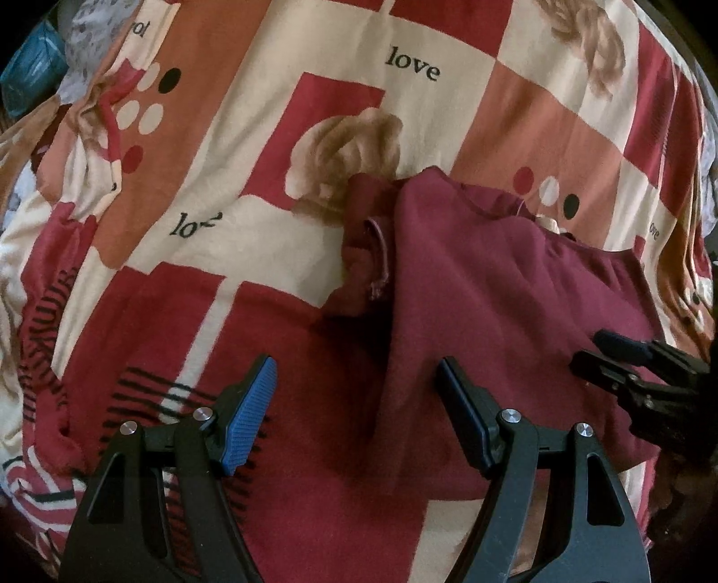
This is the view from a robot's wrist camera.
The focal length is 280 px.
Is the surface at 197,368 or the surface at 153,192 the nearer one? Answer in a sentence.
The surface at 197,368 is nearer the lens.
Less than 0.079 m between the lens and the surface at 462,313? (Y/N)
N
What distance separates the surface at 364,359 from the camera (metres)? Tell me briefly.
Looks like 0.136 m.
How distant is the surface at 284,242 from the surface at 197,368 (metres)? Answer in a sentence.
It's about 0.103 m.
Report the depth value at the surface at 284,242. Report lengths in metres. Tell me briefly.
Roughly 0.187 m.
